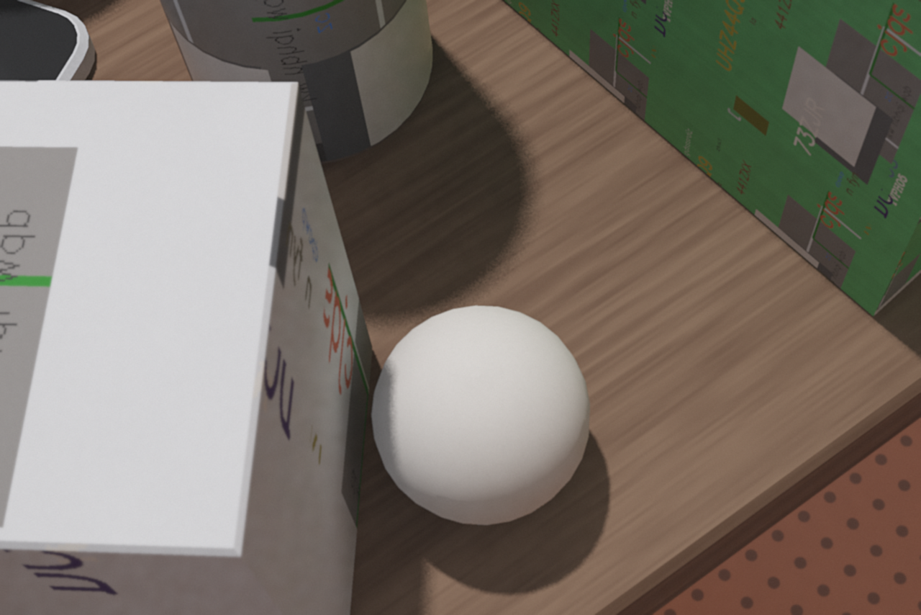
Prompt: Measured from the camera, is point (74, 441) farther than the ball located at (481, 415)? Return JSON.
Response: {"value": false}

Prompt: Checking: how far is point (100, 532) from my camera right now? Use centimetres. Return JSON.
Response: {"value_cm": 17.3}

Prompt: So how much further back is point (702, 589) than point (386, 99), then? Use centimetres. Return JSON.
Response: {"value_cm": 70.8}

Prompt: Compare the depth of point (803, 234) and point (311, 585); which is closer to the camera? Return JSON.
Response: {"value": "point (311, 585)"}

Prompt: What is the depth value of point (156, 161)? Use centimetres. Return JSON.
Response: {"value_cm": 19.6}

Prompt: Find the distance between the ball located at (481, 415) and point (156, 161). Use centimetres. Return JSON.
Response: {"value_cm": 7.2}

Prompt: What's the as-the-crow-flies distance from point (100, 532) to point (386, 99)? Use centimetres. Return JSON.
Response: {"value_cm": 14.1}

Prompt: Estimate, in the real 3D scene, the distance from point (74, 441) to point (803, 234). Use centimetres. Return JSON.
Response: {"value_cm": 16.0}

